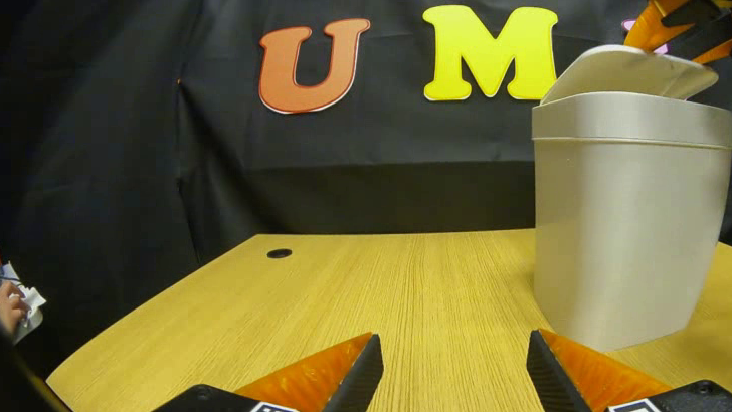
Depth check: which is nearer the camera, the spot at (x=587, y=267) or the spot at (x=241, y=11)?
spot at (x=587, y=267)
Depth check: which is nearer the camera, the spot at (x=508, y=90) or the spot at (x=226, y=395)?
spot at (x=226, y=395)
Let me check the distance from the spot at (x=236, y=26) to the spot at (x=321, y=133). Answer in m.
0.487
